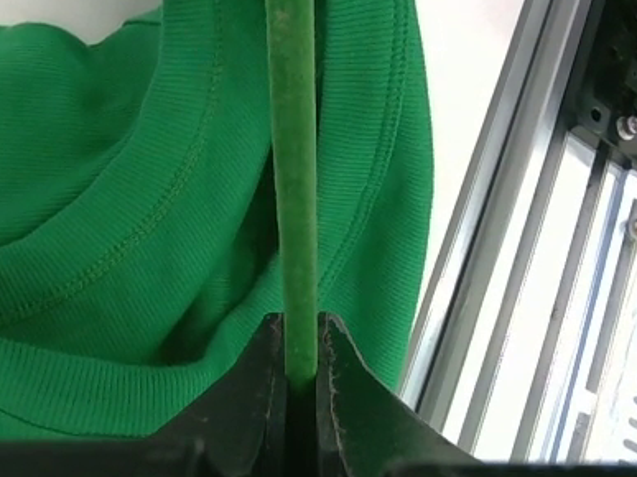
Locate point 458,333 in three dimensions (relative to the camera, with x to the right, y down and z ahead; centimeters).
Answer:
(6.4, 4.3, 29.5)

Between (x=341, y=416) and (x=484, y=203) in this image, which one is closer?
(x=341, y=416)

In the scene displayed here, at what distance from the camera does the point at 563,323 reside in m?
0.319

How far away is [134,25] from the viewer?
23.1cm

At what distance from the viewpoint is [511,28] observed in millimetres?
332

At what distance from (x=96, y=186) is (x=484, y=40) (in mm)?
212

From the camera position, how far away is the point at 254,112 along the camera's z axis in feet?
0.673

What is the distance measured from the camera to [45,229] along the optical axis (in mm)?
196

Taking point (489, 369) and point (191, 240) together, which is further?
point (489, 369)

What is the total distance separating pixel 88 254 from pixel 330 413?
13.3 cm

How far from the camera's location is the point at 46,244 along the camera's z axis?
0.639 feet

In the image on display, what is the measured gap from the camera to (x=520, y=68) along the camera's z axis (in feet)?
1.091

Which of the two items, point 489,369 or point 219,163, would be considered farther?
point 489,369

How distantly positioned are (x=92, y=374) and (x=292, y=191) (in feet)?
0.420

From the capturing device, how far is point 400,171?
21.2 cm

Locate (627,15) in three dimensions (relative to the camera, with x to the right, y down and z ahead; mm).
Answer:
(167, -120, 351)

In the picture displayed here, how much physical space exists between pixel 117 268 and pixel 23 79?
7.0 cm
